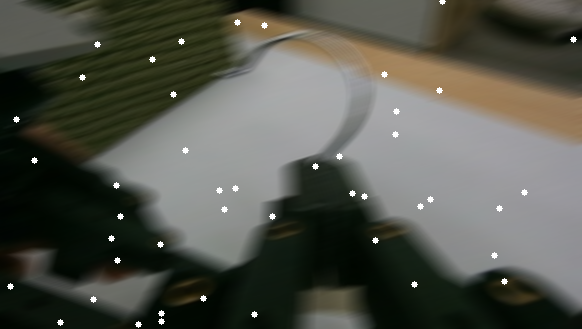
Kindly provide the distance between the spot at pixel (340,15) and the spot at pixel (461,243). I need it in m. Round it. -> 1.48
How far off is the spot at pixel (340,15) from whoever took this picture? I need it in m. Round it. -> 1.45
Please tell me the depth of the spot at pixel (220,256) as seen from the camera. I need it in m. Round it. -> 0.21
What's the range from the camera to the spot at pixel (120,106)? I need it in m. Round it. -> 0.29
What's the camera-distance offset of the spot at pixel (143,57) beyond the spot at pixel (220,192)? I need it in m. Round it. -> 0.04
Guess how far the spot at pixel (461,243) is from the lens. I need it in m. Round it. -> 0.19
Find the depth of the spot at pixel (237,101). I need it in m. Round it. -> 0.32
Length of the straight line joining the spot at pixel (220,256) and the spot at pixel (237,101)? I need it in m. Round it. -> 0.18
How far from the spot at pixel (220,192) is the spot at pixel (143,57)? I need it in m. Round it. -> 0.15
